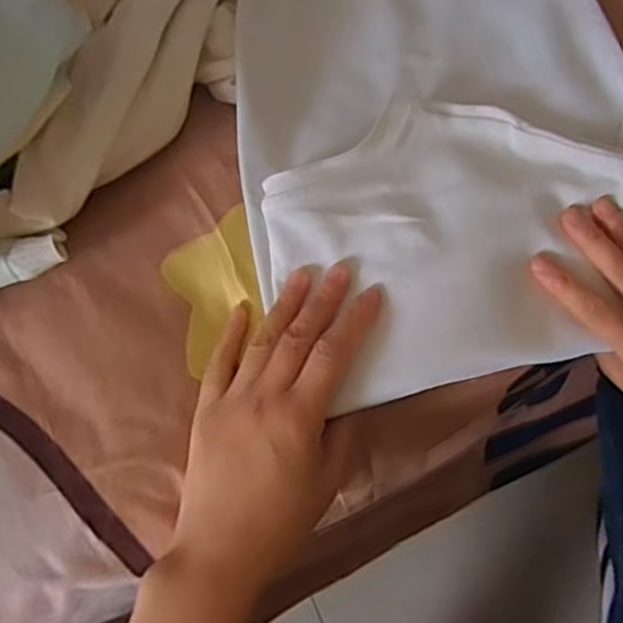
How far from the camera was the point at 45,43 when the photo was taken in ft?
1.30

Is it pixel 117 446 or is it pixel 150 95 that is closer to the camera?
pixel 117 446

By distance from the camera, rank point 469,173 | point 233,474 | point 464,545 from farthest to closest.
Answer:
1. point 464,545
2. point 469,173
3. point 233,474

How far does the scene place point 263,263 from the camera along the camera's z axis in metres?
0.43

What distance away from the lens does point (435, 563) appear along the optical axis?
78.9cm

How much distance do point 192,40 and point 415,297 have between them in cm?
23.1

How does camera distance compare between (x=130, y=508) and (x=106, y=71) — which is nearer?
(x=130, y=508)

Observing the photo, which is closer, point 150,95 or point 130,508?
point 130,508

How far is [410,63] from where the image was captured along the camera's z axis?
475 millimetres

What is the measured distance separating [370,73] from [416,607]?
0.58 meters

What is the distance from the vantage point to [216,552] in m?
0.35

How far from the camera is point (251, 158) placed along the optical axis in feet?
1.48

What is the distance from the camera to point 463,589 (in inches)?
30.48

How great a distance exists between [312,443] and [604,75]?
30.1 centimetres

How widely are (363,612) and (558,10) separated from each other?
64.7 cm

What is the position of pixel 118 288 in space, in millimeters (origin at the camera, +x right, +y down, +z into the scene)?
(-117, -15, 439)

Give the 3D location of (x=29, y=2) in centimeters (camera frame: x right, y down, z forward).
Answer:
(-15.6, -17.2, 39.3)

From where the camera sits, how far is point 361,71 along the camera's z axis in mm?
480

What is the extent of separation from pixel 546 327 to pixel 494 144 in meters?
0.12

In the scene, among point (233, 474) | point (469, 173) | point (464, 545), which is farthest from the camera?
point (464, 545)

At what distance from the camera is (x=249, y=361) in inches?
15.84

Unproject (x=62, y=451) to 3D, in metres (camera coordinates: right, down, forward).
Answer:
(-0.135, 0.075, 0.407)

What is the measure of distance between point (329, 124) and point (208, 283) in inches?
5.29
